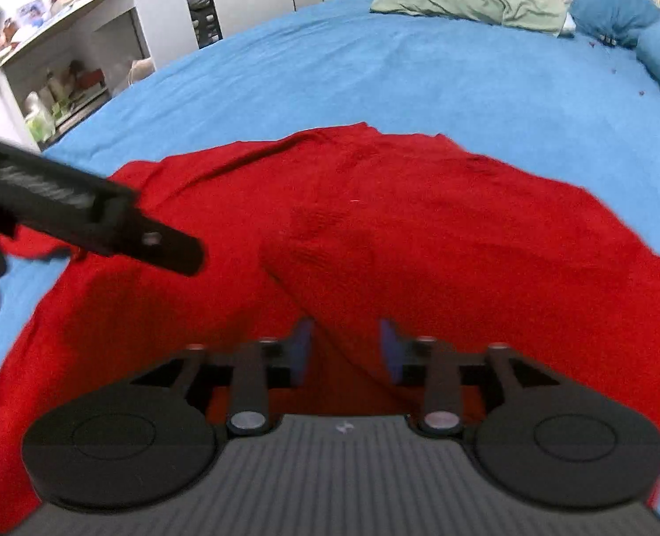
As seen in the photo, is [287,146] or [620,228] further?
[287,146]

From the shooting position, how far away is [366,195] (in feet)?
0.742

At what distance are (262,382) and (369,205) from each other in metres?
0.165

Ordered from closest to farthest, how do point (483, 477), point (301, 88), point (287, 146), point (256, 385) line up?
point (483, 477) → point (256, 385) → point (287, 146) → point (301, 88)

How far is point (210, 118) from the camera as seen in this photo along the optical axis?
38.2 centimetres

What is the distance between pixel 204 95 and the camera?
44.8 cm

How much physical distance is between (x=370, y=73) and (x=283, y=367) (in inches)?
18.38

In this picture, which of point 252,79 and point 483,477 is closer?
point 483,477

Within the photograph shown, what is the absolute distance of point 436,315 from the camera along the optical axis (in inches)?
6.20

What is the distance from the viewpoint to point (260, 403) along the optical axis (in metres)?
0.067

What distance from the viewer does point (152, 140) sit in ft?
1.218

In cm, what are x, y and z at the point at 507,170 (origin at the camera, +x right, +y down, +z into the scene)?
(14.0, -7.6, 22.5)

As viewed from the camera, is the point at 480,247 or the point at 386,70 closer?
the point at 480,247

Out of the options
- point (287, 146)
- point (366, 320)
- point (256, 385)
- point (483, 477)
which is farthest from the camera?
point (287, 146)

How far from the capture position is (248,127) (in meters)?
0.345

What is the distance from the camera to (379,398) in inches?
5.01

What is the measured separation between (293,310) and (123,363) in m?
0.101

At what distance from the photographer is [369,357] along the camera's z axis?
5.39 inches

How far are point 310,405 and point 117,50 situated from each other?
4.183 ft

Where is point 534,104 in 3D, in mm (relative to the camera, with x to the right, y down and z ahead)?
(270, -216, 335)

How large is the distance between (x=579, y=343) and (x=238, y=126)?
38.7 cm

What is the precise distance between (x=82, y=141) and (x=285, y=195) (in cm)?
44.9

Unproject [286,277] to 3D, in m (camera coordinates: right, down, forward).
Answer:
(-0.024, 0.006, 0.185)
